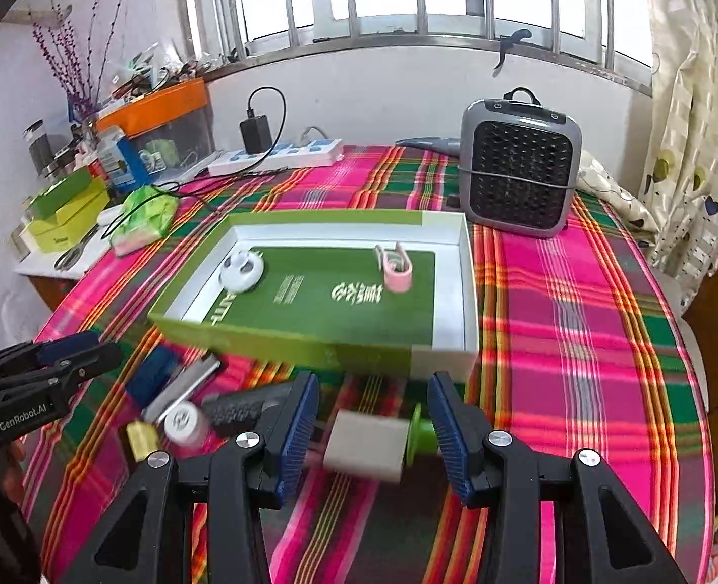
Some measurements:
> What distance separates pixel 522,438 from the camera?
About 14.6 centimetres from the camera.
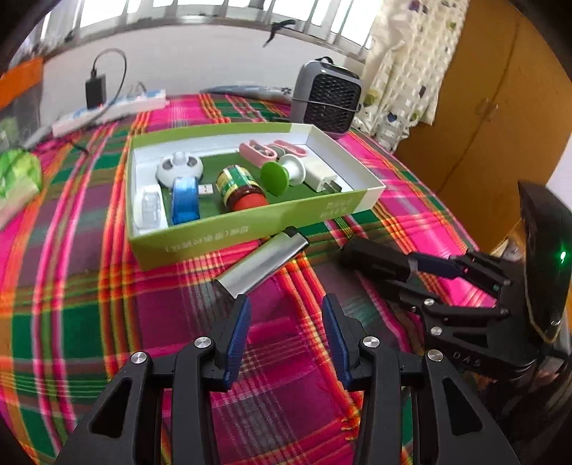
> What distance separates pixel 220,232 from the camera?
About 13.9 centimetres from the camera.
